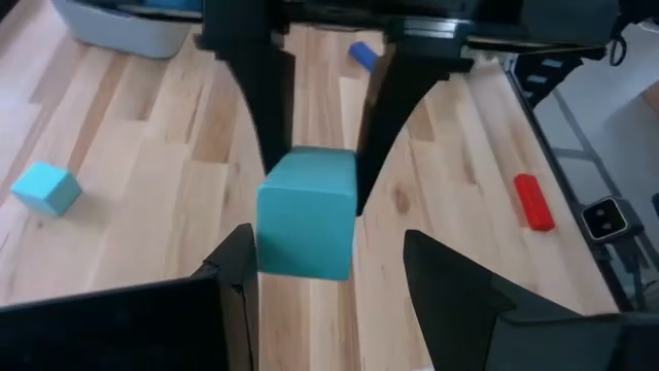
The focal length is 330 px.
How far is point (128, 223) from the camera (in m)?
0.294
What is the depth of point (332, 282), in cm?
31.2
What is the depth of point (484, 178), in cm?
43.7
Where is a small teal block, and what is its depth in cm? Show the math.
Location: (46, 188)
Opposite edges: (30, 207), (64, 169)
Apparent span = √((64 − 30)² + (207 − 169)²) = 51 px
Real span ≈ 4.1 cm
Depth = focal length × real span / apparent span = 330 × 4.1 / 51 = 26.5 cm
